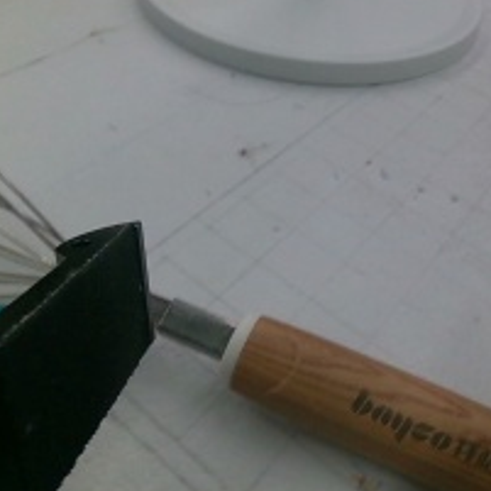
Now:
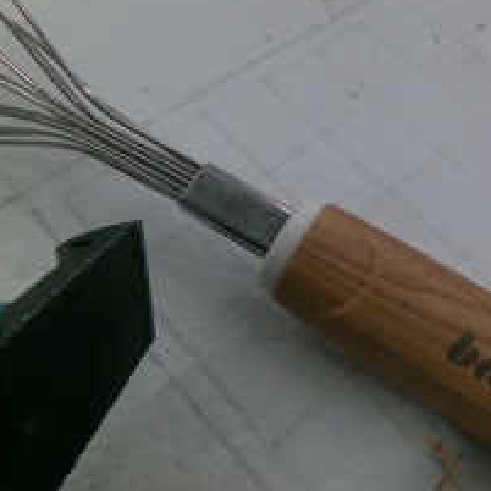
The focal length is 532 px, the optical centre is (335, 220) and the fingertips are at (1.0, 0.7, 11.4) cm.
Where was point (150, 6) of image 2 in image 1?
[116, 180]
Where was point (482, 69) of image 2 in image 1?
[371, 195]
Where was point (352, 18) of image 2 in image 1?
[271, 169]
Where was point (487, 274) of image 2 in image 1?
[386, 349]
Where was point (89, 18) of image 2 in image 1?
[73, 197]
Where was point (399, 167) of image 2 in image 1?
[315, 279]
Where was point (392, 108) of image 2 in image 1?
[306, 235]
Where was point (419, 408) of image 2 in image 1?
[346, 454]
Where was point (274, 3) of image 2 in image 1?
[210, 165]
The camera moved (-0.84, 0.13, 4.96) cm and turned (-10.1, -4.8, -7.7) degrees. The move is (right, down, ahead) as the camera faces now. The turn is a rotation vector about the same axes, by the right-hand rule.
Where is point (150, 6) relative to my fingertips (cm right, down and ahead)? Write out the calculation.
Match in image 1: (116, 180)
Lens distortion: small
With the camera's turn undone = (116, 180) rotated by (10.1, 4.8, 7.7) degrees = (174, 60)
Disparity in y = 60 - 6 = 54 px
Pixels from centre = 60 - 220 = -160 px
Depth = (focal length · move down - pixels from centre · move ahead) / disparity = (532 · 0.13 - (-160) · 4.96) / 54 = (69.16 - (-793.6)) / 54 = 862.76 / 54 = 16.0 cm
Right of the camera = (x - centre x) · depth / focal length = (150 - 335) · 16.0 / 532 = -5.6 cm
Down from the camera = (y - centre y) · depth / focal length = (6 - 220) · 16.0 / 532 = -6.4 cm
Offset = (right, down, depth) - fingertips = (-5.6, -6.4, 16.0) - (1.0, 0.7, 11.4) = (-6.6, -7.1, 4.6) cm
Between the fingers? no
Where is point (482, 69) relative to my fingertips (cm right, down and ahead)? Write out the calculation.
Match in image 1: (371, 195)
Lens distortion: small
With the camera's turn undone = (371, 195) rotated by (10.1, 4.8, 7.7) degrees = (427, 107)
Disparity in x = 427 - 482 = -55 px
Pixels from centre = 427 - 335 = 92 px
Depth = (focal length · move right - pixels from centre · move ahead) / disparity = (532 · (-0.84) - 92 · 4.96) / (-55) = (-446.88 - 456.32) / (-55) = -903.2 / (-55) = 16.4 cm
Right of the camera = (x - centre x) · depth / focal length = (482 - 335) · 16.4 / 532 = 4.5 cm
Down from the camera = (y - centre y) · depth / focal length = (69 - 220) · 16.4 / 532 = -4.7 cm
Offset = (right, down, depth) - fingertips = (4.5, -4.7, 16.4) - (1.0, 0.7, 11.4) = (3.5, -5.4, 5.0) cm
Between the fingers? no
